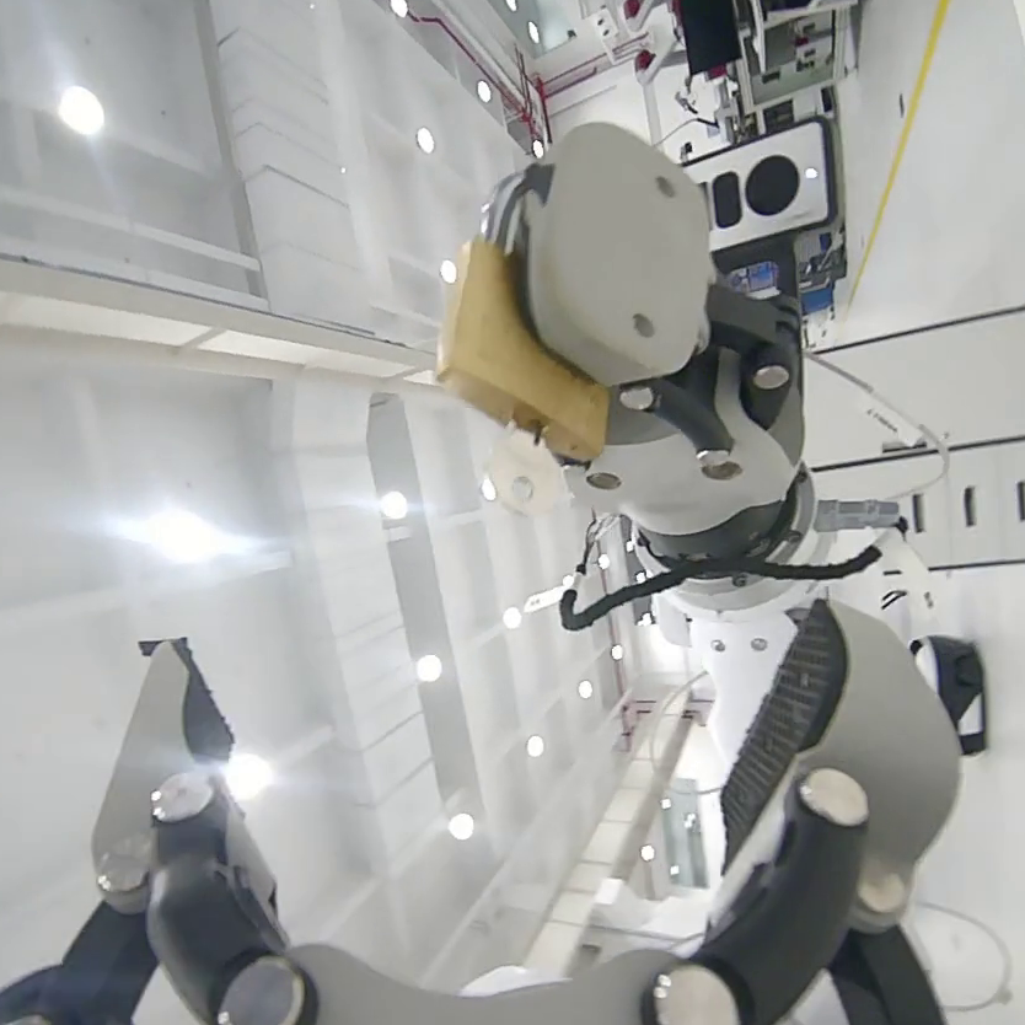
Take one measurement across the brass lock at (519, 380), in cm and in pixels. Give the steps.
Actual size ≈ 5.6 cm
Edge pixels: (453, 289), (578, 460)
Size in pixels = √((578 - 453)² + (460 - 289)²) = 212 px
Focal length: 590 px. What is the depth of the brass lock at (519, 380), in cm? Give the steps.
Depth = focal length · actual size / size in pixels = 590 · 5.6 / 212 = 15.6 cm
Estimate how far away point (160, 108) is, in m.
3.723
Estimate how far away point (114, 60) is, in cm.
345.4
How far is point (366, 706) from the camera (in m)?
4.376
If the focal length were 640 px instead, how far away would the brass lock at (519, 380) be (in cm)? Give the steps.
Depth = focal length · actual size / size in pixels = 640 · 5.6 / 212 = 16.9 cm
